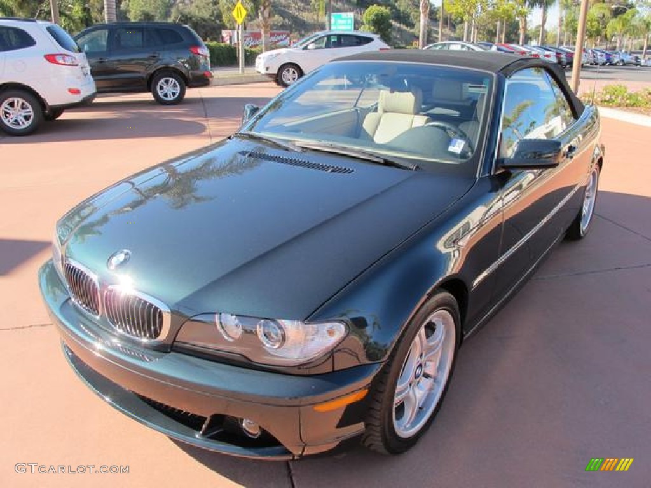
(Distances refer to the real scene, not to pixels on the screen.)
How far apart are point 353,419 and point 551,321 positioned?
2074 millimetres

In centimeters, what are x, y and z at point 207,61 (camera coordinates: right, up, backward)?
(-269, 417, -1301)

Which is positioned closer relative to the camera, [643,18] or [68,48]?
[68,48]

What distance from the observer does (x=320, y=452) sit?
6.82 ft

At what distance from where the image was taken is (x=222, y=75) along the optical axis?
22.1m

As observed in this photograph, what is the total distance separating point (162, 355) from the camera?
2.09m

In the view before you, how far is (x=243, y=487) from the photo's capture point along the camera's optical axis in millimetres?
2312

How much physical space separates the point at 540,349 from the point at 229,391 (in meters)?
2.12

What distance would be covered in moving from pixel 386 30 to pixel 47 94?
126ft

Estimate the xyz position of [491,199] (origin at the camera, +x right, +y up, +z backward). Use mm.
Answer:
(832, 225, -2867)

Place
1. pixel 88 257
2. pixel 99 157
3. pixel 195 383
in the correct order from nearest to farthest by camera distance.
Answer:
pixel 195 383, pixel 88 257, pixel 99 157

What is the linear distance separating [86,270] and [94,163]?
5.54 m

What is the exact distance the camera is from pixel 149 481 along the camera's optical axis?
2.34 m

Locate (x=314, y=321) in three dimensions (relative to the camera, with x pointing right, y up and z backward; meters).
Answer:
(-0.04, -0.27, -1.97)

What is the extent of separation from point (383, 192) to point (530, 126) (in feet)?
4.79

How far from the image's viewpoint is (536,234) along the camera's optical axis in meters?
3.58

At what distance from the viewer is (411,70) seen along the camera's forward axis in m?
3.59

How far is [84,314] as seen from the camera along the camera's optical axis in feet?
7.89

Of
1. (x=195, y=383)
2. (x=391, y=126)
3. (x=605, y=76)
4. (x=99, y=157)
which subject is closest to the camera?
(x=195, y=383)

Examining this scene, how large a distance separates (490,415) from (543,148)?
1.39m

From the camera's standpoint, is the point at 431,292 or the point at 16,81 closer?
the point at 431,292

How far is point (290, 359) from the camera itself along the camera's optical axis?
1.97 m

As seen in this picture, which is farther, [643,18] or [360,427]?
[643,18]
